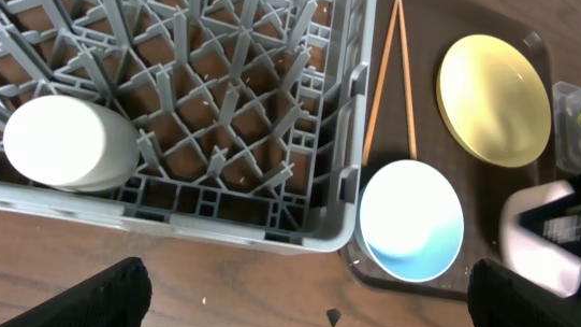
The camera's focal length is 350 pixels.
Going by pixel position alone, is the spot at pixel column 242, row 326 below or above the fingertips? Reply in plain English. In the 2D image, the spot at pixel column 242, row 326 is below the fingertips.
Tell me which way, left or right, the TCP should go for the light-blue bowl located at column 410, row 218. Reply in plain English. To center on the light-blue bowl located at column 410, row 218, the arm must translate right.
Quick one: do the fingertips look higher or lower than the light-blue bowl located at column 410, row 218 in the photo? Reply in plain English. In the photo, the fingertips appear lower than the light-blue bowl located at column 410, row 218.
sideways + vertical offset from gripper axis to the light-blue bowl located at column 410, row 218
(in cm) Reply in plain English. Aligning the claw with the light-blue bowl located at column 410, row 218 in the gripper frame takes 11.9 cm right and 16.3 cm down.
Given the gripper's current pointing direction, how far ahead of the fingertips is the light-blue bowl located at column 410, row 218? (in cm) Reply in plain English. The along-axis distance from the fingertips to the light-blue bowl located at column 410, row 218 works out to 24.9 cm.
